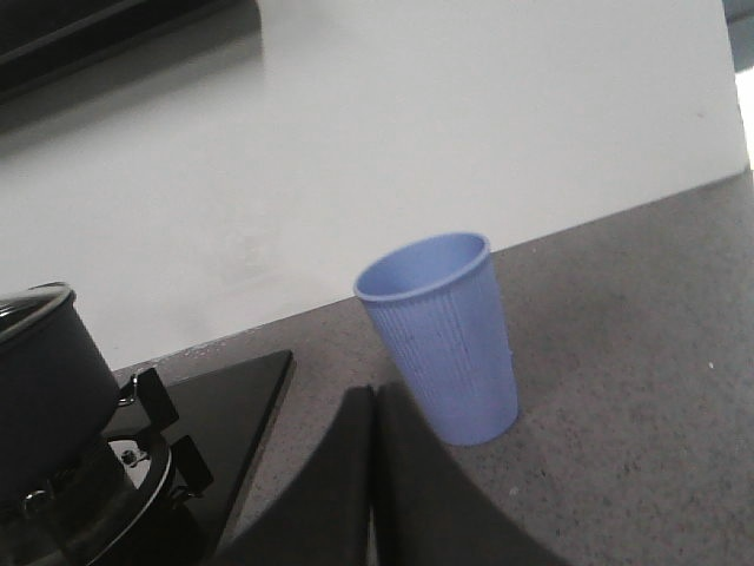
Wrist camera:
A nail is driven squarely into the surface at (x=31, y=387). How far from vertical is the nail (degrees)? 90 degrees
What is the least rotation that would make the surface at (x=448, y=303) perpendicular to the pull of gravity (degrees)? 85 degrees
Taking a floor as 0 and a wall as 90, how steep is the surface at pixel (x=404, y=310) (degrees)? 84 degrees
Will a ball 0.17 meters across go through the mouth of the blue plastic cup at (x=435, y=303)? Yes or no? No
